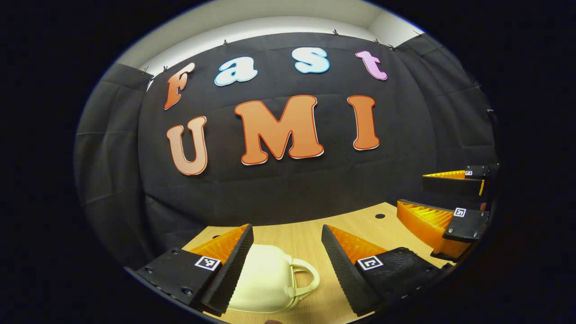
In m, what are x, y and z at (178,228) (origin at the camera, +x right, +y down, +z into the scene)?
(-0.796, 0.533, 0.724)

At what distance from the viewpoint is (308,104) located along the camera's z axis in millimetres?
675

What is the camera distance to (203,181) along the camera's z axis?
2.331 ft

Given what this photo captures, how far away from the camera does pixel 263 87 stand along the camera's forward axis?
661 mm

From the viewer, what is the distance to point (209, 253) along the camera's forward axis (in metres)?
0.077

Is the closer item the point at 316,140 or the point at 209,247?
the point at 209,247

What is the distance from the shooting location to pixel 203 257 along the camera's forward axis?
0.063m

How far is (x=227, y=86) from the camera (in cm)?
64.8

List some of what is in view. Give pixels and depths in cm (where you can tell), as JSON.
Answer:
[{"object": "wooden counter", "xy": [297, 234], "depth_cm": 66.7}, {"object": "little cream suitcase", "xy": [265, 283]}]

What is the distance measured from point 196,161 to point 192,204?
31.2 centimetres

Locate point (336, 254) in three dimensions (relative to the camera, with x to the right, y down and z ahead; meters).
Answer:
(0.038, 0.082, 0.089)

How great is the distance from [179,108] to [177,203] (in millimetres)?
693

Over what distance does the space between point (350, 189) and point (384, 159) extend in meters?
0.299

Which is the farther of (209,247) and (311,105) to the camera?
(311,105)

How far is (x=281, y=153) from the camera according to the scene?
695 mm

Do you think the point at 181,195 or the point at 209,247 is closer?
the point at 209,247

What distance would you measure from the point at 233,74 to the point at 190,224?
112.7 centimetres

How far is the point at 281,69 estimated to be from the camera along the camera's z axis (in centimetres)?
65.7
